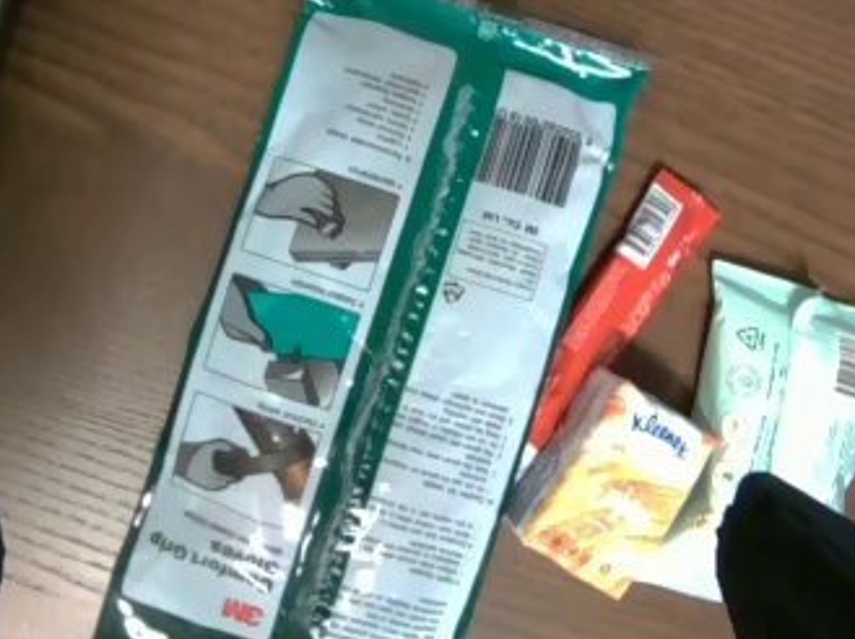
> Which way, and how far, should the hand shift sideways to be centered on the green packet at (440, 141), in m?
I'd say 0.032 m to the right.
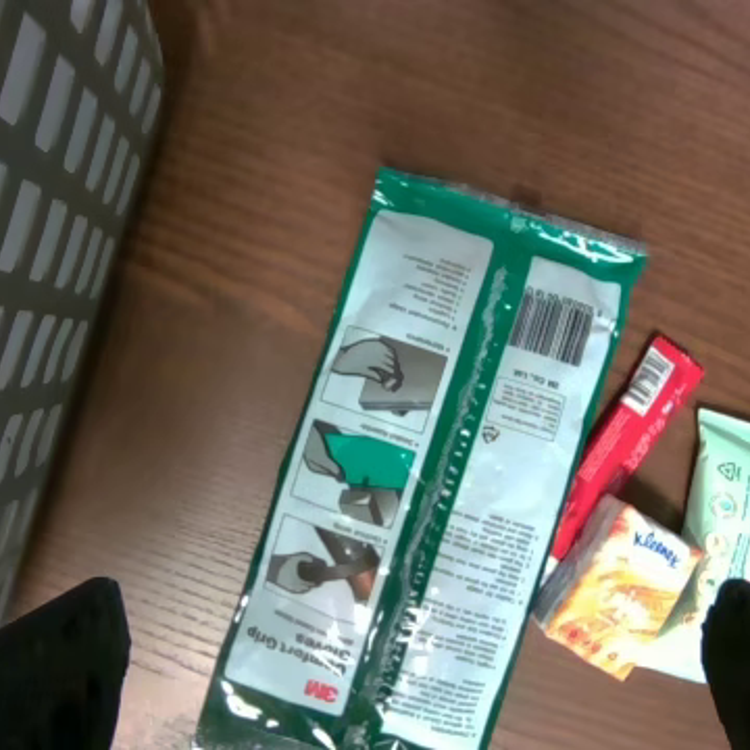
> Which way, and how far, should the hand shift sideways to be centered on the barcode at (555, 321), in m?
I'd say 0.069 m to the right.
